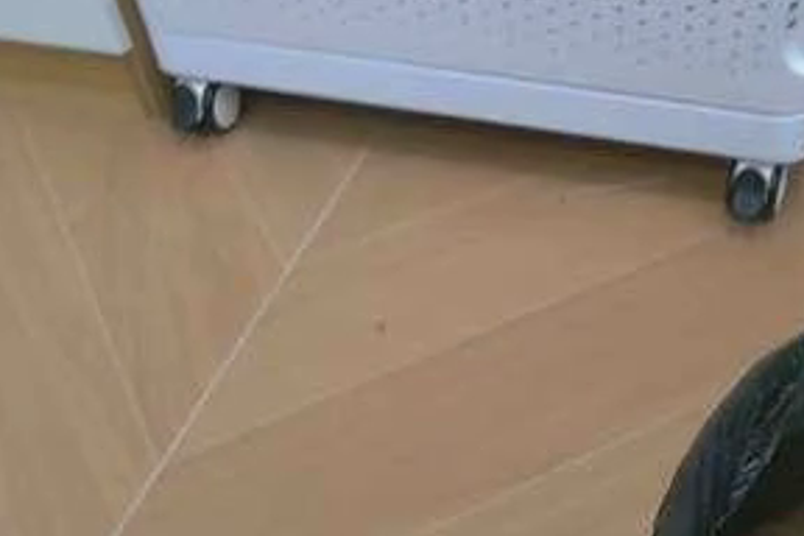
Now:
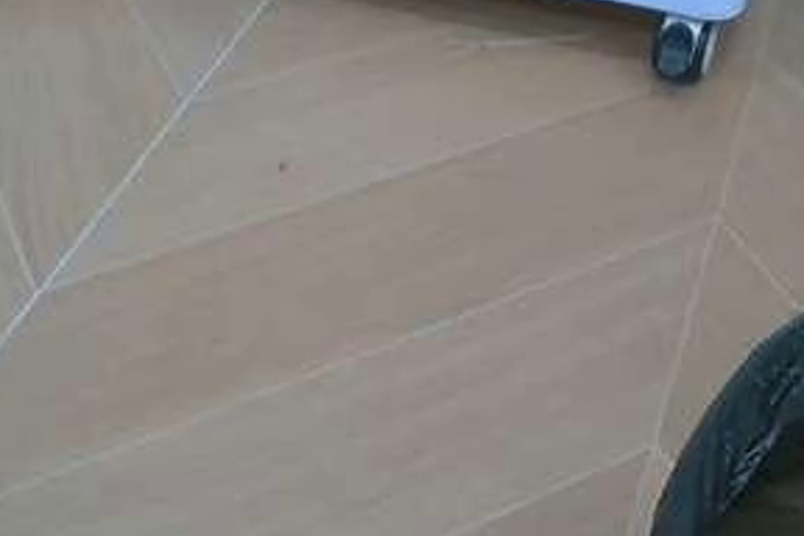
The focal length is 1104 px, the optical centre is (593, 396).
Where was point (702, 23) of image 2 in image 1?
[773, 166]
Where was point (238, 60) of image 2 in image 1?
[334, 224]
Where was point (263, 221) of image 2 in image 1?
[366, 383]
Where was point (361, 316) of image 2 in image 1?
[463, 474]
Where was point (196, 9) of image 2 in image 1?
[293, 177]
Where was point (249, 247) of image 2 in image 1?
[354, 409]
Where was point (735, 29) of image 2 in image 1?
out of view
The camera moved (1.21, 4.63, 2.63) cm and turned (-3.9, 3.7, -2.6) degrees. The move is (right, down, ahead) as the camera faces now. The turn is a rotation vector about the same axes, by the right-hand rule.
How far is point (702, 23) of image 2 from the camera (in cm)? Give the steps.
Match in image 1: (773, 166)
Lens distortion: small
Without the rotation = (773, 166) rotated by (3.9, -3.7, 2.6) degrees = (715, 96)
Shift in y = 96 − 23 = 73 px
Pixels from centre = 96 − 396 = -300 px
Depth = (focal length × move down − pixels from centre × move ahead) / shift = (1104 × 4.63 − (-300) × 2.63) / 73 = (5111.52 − (-789)) / 73 = 5900.52 / 73 = 80.8 cm
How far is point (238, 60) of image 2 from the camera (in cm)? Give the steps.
Match in image 1: (334, 224)
Lens distortion: small
Without the rotation = (334, 224) rotated by (3.9, -3.7, 2.6) degrees = (264, 129)
Shift in y = 129 − 60 = 69 px
Pixels from centre = 129 − 396 = -267 px
Depth = (focal length × move down − pixels from centre × move ahead) / shift = (1104 × 4.63 − (-267) × 2.63) / 69 = (5111.52 − (-702.21)) / 69 = 5813.73 / 69 = 84.3 cm
